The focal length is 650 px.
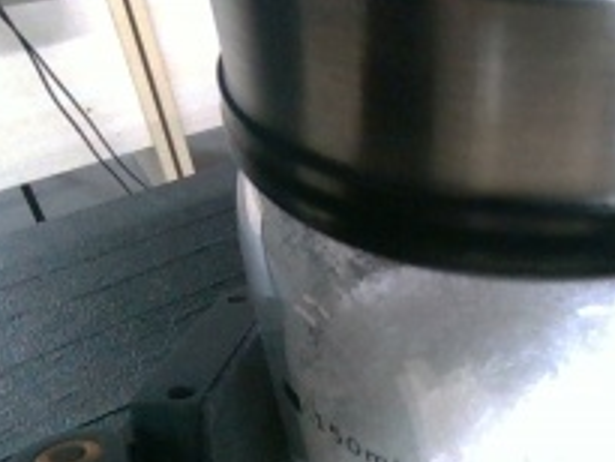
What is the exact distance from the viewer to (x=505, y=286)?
0.06 meters

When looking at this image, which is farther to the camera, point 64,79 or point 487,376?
point 64,79

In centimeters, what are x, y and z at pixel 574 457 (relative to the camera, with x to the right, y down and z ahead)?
(2.8, 2.4, 6.5)

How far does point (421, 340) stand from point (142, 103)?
2.07 metres

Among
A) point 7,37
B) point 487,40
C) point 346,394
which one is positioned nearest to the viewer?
point 487,40

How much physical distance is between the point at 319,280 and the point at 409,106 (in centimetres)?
2.2

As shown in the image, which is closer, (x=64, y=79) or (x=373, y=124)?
(x=373, y=124)

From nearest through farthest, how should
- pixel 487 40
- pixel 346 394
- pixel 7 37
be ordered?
pixel 487 40 → pixel 346 394 → pixel 7 37

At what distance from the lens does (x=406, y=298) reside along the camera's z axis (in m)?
0.06

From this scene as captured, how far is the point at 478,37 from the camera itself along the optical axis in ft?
0.15

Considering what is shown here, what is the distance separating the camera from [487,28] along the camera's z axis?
45mm

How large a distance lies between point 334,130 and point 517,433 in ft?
0.12

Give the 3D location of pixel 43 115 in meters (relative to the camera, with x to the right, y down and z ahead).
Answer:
(-0.691, -0.304, 1.915)

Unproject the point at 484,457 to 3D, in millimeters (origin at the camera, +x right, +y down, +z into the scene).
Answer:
(19, 24, 66)

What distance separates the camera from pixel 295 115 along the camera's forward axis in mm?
57

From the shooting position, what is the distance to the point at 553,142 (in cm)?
4.8

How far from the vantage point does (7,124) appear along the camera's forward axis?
188.3 cm

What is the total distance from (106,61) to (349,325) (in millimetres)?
2023

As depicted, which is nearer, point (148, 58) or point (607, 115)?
point (607, 115)

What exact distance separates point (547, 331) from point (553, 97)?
0.02 meters

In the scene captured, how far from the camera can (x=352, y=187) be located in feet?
0.19

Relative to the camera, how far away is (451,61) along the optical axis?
4.7 centimetres
